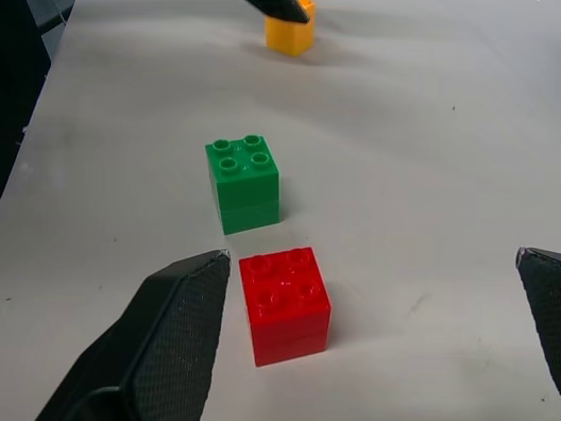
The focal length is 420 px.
The green cube at pixel 244,173 measures 30 mm across.
The breadth of the red cube at pixel 284,290 is about 28 mm.
The photo places the green cube at pixel 244,173 at a depth of 190 mm.
The actual length of the red cube at pixel 284,290 is close to 42 mm.
At its longest, the green cube at pixel 244,173 measures roughly 44 mm.
